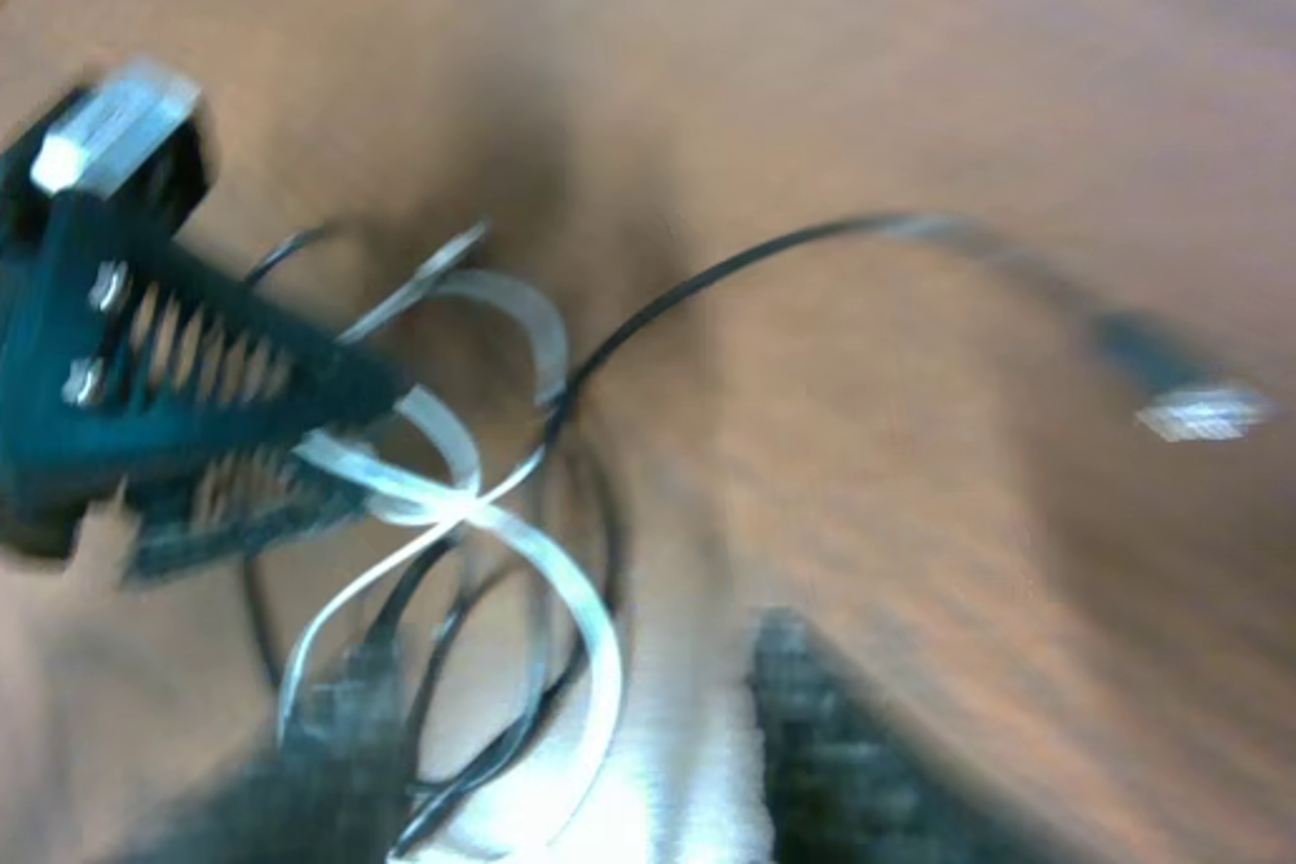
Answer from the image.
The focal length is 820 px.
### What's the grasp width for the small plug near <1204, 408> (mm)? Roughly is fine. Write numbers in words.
twenty-five millimetres

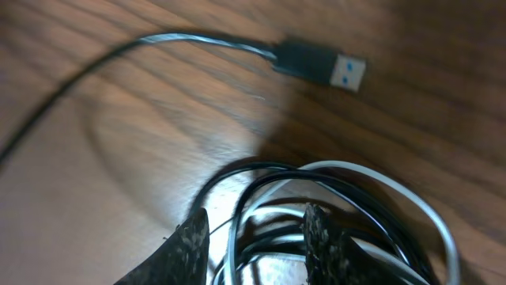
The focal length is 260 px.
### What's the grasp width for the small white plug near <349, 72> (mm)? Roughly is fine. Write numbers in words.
thirteen millimetres

